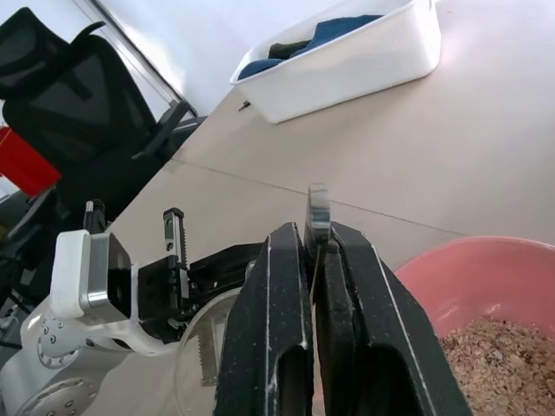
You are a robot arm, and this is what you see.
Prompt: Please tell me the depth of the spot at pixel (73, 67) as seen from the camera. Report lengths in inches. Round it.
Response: The depth is 41 in.

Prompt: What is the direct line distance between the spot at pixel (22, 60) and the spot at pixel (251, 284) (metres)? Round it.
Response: Roughly 1.27 m.

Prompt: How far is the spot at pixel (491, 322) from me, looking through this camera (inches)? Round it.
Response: Around 8 in.

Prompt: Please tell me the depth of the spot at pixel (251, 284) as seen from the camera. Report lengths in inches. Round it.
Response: It's about 3 in away.

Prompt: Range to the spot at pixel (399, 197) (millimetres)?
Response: Maybe 322 mm.

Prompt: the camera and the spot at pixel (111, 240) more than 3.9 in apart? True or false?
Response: True.

